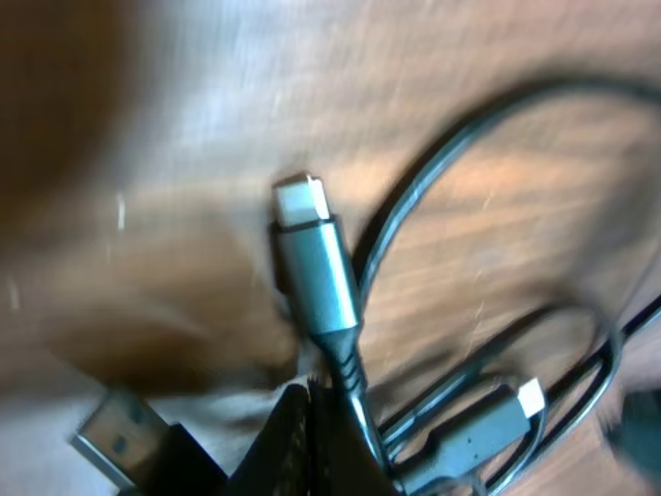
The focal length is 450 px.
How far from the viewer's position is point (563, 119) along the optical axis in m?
0.105

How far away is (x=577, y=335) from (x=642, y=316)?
0.131ft

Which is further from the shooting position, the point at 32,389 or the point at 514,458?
the point at 514,458

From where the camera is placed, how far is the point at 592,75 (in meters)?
0.102

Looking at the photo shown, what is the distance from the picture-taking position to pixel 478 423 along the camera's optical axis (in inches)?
5.00

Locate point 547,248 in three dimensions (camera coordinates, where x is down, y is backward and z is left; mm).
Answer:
(0, -127, -61)

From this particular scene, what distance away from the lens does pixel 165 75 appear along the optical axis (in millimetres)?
60

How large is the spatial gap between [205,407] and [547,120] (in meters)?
0.098

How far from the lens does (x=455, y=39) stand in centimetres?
8.0

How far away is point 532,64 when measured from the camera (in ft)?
0.301

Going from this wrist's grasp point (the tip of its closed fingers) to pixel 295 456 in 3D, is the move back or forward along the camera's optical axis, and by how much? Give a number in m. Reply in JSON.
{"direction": "back", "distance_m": 0.028}

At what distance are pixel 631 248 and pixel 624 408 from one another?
0.198ft

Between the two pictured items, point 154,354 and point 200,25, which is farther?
point 154,354

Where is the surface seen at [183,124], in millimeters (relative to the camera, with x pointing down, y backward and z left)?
(-18, -64, 21)

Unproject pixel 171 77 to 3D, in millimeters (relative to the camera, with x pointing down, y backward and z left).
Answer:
(-23, -61, 22)

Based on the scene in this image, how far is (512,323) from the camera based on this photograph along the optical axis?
0.450 feet

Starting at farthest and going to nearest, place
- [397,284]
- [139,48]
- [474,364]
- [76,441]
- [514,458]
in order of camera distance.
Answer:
[514,458]
[474,364]
[397,284]
[76,441]
[139,48]

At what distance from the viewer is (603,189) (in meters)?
0.127

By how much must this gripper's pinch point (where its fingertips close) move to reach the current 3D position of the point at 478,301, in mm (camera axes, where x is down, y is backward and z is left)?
(-20, -28, -44)

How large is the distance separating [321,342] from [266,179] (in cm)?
3.4

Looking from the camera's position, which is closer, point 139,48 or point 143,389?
point 139,48

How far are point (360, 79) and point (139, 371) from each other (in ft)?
0.213

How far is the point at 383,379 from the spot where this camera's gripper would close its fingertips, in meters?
0.029

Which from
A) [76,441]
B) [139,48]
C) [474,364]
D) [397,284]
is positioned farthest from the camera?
[474,364]

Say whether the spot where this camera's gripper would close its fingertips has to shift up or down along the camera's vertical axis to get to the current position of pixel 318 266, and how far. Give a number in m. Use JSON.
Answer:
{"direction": "up", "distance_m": 0.031}

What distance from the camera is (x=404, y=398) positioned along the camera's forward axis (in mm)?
127

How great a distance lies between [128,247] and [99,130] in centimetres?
1.8
